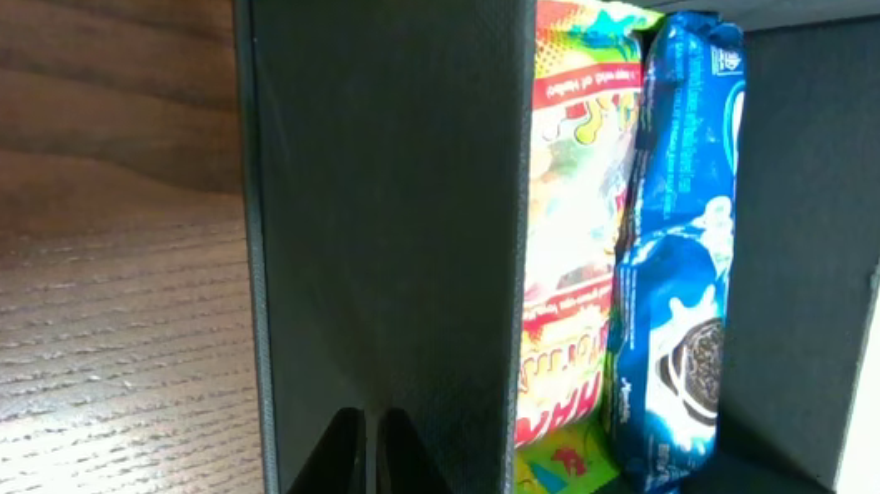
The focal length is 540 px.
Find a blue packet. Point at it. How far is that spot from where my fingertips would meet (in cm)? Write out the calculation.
Where the fingertips would meet: pixel (363, 436), depth: about 9.5 cm
Blue packet: pixel (676, 242), depth: about 18.9 cm
Forward = object depth - fingertip depth = 18.9 - 9.5 = 9.4 cm
Right of the fingertips: about 10.9 cm
Down from the fingertips: about -3.5 cm
Distance = sqrt(forward^2 + right^2 + down^2) = sqrt(9.4^2 + 10.9^2 + (-3.5)^2) = 14.8 cm
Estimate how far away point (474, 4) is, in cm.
6.7
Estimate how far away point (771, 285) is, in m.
0.203
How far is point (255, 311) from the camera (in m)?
0.138
